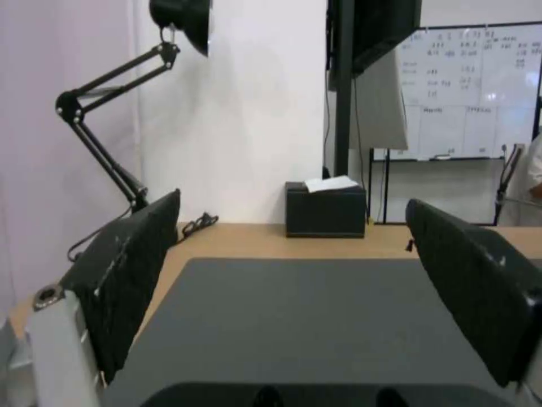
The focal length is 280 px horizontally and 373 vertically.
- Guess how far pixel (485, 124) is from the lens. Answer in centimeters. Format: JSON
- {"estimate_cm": 265.6}
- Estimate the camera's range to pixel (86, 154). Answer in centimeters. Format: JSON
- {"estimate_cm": 77.8}
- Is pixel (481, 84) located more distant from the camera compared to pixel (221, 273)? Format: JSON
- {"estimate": true}
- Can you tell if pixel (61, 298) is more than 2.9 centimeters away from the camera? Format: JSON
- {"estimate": true}
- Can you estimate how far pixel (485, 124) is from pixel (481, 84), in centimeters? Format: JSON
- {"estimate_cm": 29.1}
